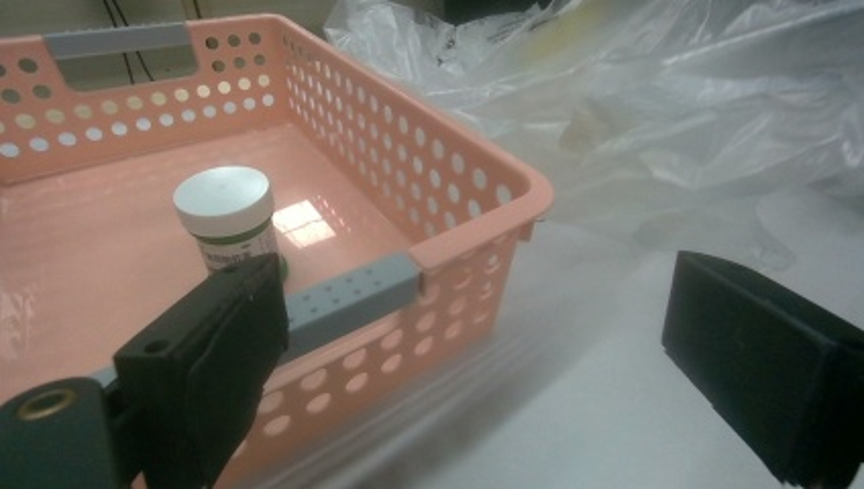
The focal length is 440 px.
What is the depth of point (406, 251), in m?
0.130
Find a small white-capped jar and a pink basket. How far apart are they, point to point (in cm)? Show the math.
Small white-capped jar: pixel (223, 198), depth ≈ 19.2 cm
Pink basket: pixel (394, 184), depth ≈ 25.2 cm
Difference across the image ≈ 7.1 cm
Depth difference = 25.2 - 19.2 = 6.0 cm
Total distance = √(difference across the image² + depth difference²) = √(7.1² + 6.0²) = 9.3 cm
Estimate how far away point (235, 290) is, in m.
0.073
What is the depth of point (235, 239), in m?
0.192
